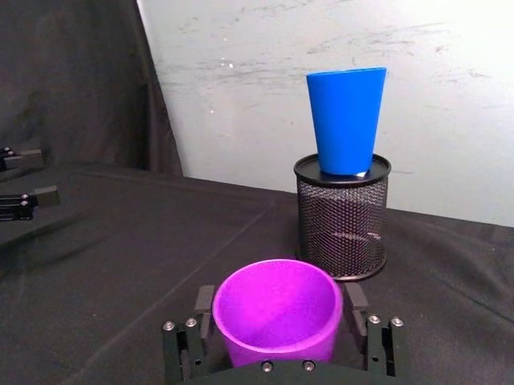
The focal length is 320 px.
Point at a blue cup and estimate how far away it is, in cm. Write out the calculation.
Location: (345, 120)
Edge pixels: (346, 70), (353, 174)
Size in the image = √((353 − 346)² + (174 − 70)²) = 104 px
Physical size ≈ 8.4 cm
Depth = focal length × physical size / size in the image = 320 × 8.4 / 104 = 25.8 cm
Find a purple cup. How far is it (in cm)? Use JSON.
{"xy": [277, 308], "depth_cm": 16.7}
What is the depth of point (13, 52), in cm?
66.2
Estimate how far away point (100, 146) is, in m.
0.813
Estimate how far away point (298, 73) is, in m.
0.681
